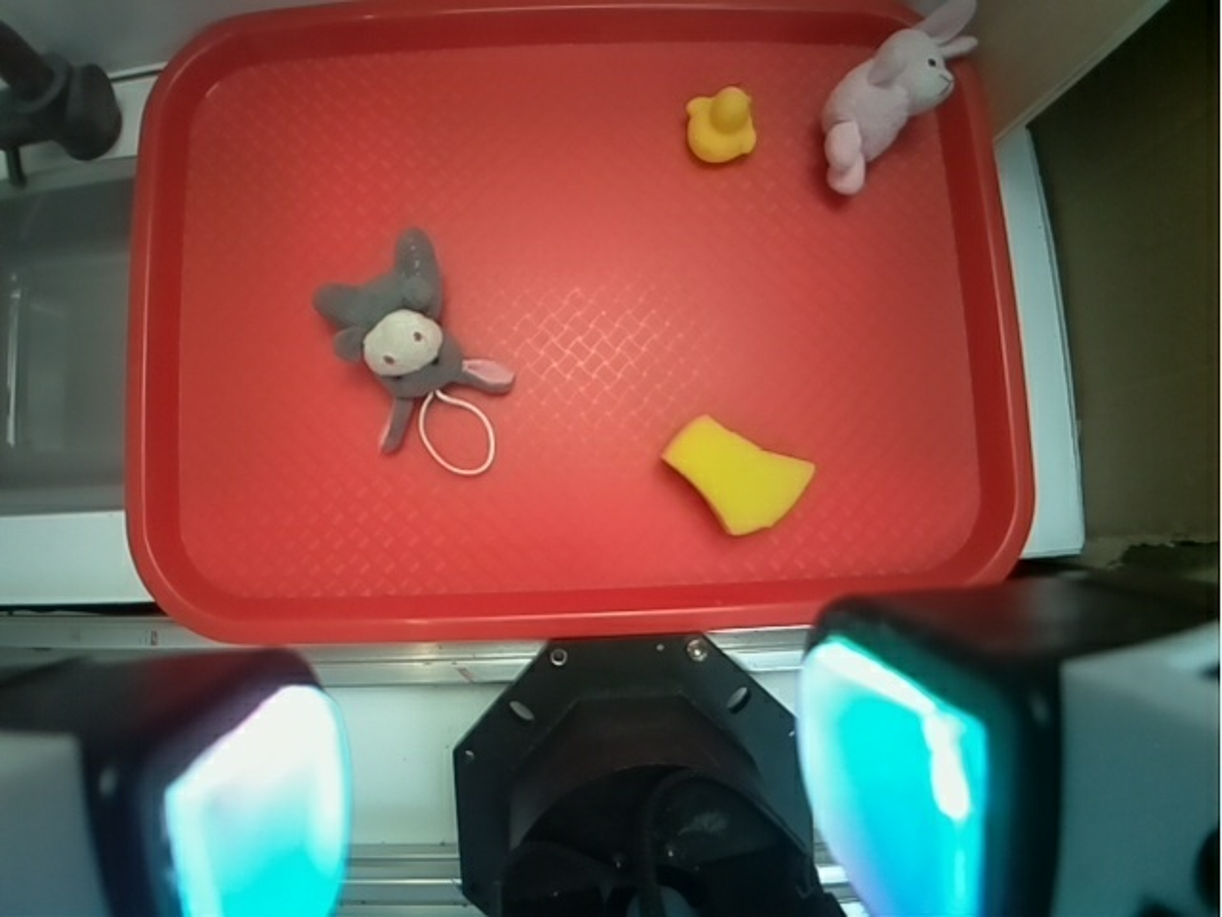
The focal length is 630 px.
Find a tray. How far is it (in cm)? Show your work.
Position in the image: (554, 287)
Endpoints: (132, 325), (1014, 312)
Size in pixels = √((1014 - 132)² + (325 - 312)²) = 882 px
Actual size ≈ 40.0 cm
Depth = focal length · actual size / size in pixels = 630 · 40.0 / 882 = 28.6 cm
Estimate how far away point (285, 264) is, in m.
0.284
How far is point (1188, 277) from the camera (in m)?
0.234
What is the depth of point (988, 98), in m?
0.284
